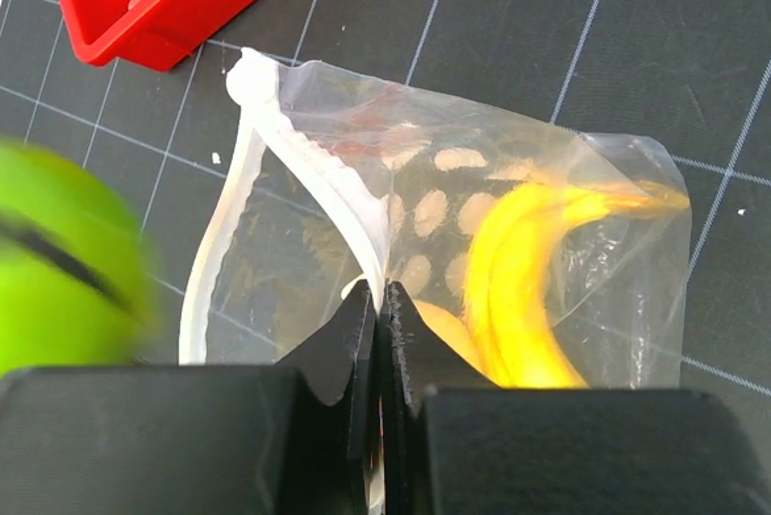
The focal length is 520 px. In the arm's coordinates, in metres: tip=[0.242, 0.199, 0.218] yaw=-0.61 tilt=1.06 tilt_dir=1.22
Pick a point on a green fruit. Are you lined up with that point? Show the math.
Green fruit: pixel (30, 233)
Going straight down, the gripper lands at: (513, 295)
Gap right in the picture ≈ -0.065 m
Gap up in the picture ≈ 0.013 m
Picture right, in the arm's axes = (cos(yaw), sin(yaw)) = (cos(-0.61), sin(-0.61)) = (0.820, -0.573)
Picture up, in the arm's axes = (-sin(yaw), cos(yaw)) = (0.573, 0.820)
Move = gap right * picture right + gap up * picture up = -0.065 * (0.820, -0.573) + 0.013 * (0.573, 0.820) = (-0.046, 0.048) m
Goal = tip + move = (0.242, 0.199) + (-0.046, 0.048) = (0.196, 0.247) m
Length of the move = sqrt((-0.046)^2 + 0.048^2) = 0.066 m
Lined up (within 0.02 m)? 0.066 >= 0.02, so no
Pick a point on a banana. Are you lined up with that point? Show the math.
Banana: pixel (515, 349)
Going straight down, the gripper lands at: (513, 295)
Gap right in the picture ≈ 0.007 m
Gap up in the picture ≈ -0.031 m
Picture right, in the arm's axes = (cos(yaw), sin(yaw)) = (cos(-0.61), sin(-0.61)) = (0.820, -0.573)
Picture up, in the arm's axes = (-sin(yaw), cos(yaw)) = (0.573, 0.820)
Move = gap right * picture right + gap up * picture up = 0.007 * (0.820, -0.573) + (-0.031) * (0.573, 0.820) = (-0.012, -0.029) m
Goal = tip + move = (0.242, 0.199) + (-0.012, -0.029) = (0.230, 0.170) m
Length of the move = sqrt((-0.012)^2 + (-0.029)^2) = 0.031 m
Lined up (within 0.02 m)? 0.031 >= 0.02, so no
